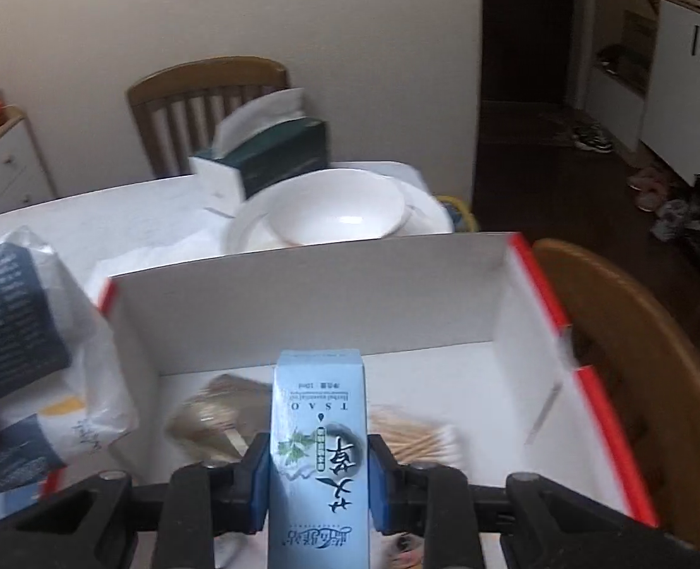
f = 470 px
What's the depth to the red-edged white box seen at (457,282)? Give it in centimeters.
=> About 33 cm.
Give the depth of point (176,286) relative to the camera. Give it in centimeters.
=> The depth is 30 cm.
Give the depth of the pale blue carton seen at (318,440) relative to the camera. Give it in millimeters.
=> The depth is 127 mm.
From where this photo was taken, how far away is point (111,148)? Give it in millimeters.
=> Approximately 1217 mm.
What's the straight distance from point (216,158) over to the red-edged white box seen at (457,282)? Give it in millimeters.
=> That's roughly 306 mm.
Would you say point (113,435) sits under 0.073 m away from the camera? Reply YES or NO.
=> NO.
